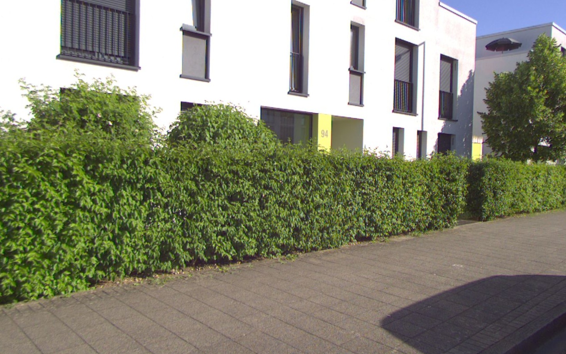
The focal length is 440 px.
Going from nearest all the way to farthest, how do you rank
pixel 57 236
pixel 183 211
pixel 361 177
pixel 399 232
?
pixel 57 236 < pixel 183 211 < pixel 361 177 < pixel 399 232

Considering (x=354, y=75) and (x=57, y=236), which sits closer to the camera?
(x=57, y=236)

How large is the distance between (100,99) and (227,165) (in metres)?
1.81

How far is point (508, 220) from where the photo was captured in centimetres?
1103

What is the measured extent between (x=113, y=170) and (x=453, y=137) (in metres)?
15.7

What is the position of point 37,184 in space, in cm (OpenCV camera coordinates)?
(-233, 7, 414)

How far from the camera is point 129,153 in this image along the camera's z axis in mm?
4803

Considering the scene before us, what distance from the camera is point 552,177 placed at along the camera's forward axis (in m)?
14.0

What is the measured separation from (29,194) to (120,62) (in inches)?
199

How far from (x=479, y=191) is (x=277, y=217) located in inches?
277

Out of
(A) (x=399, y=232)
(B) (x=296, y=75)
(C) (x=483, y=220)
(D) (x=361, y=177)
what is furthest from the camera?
(B) (x=296, y=75)

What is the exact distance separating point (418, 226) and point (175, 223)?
549 cm

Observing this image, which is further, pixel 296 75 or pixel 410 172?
pixel 296 75

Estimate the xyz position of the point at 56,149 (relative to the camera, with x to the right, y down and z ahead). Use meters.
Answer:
(-2.16, -0.25, 4.16)

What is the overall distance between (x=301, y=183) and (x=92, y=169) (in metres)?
2.97

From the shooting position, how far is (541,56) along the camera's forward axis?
17.8 meters

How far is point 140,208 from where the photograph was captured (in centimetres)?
483

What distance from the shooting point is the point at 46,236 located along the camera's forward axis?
411cm

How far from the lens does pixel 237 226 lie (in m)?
5.83

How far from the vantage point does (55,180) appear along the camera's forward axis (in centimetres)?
406

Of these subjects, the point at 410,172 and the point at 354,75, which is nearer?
the point at 410,172

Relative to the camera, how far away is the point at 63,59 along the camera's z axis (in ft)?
24.9

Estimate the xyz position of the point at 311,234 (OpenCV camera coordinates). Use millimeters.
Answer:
(432, 839, 6788)
